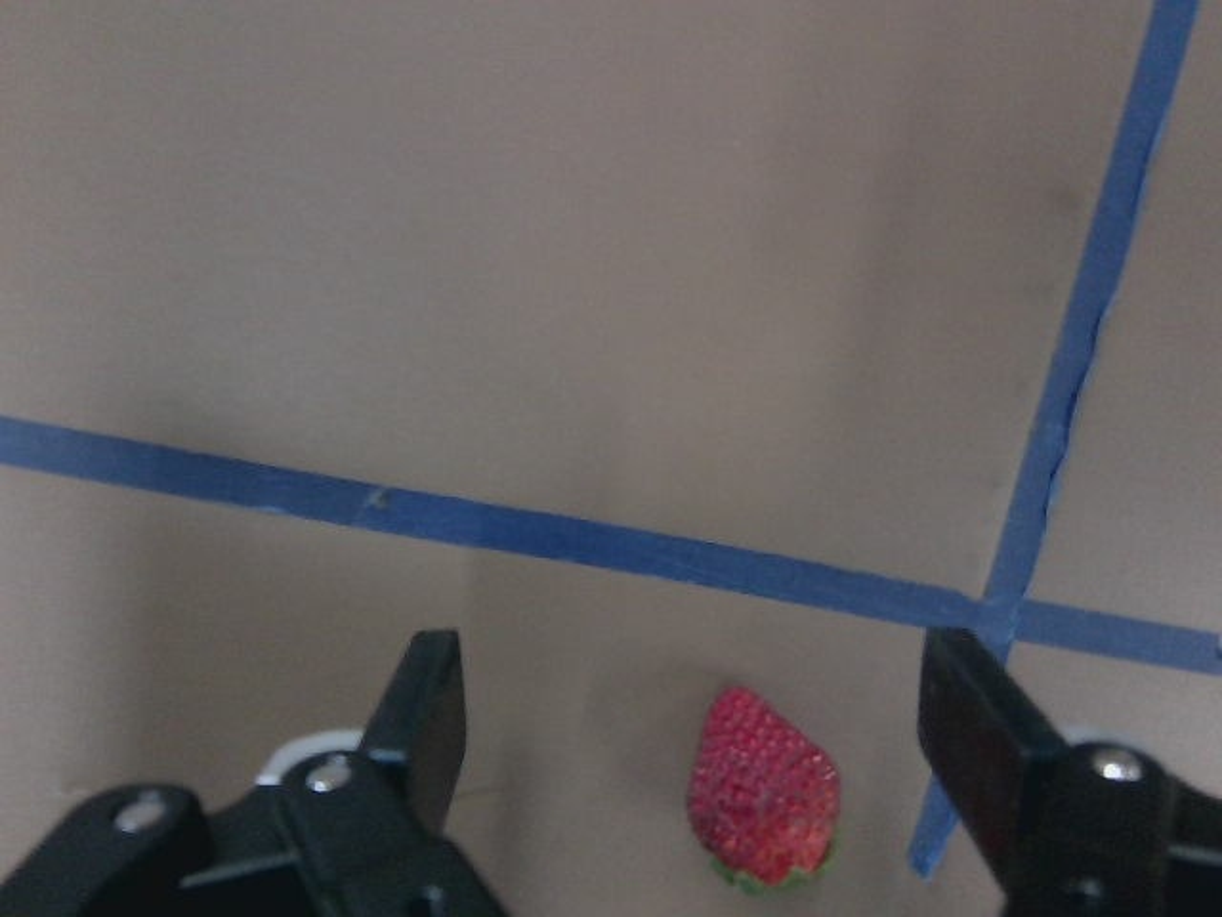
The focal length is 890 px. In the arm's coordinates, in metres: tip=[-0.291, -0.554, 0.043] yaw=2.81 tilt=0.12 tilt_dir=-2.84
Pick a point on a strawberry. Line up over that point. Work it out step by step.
Strawberry: pixel (766, 784)
Going straight down, the gripper lands at: (666, 610)
Gap right in the image: about 0.016 m
Gap up in the image: about -0.029 m
Image right, in the arm's axes = (cos(yaw), sin(yaw)) = (cos(2.81), sin(2.81)) = (-0.946, 0.326)
Image up, in the arm's axes = (-sin(yaw), cos(yaw)) = (-0.326, -0.946)
Move = gap right * image right + gap up * image up = 0.016 * (-0.946, 0.326) + (-0.029) * (-0.326, -0.946) = (-0.006, 0.033) m
Target = tip + move = (-0.291, -0.554) + (-0.006, 0.033) = (-0.297, -0.521) m
Distance to move = sqrt((-0.006)^2 + 0.033^2) = 0.034 m
Lined up already (within 0.02 m)? 0.034 >= 0.02, so no
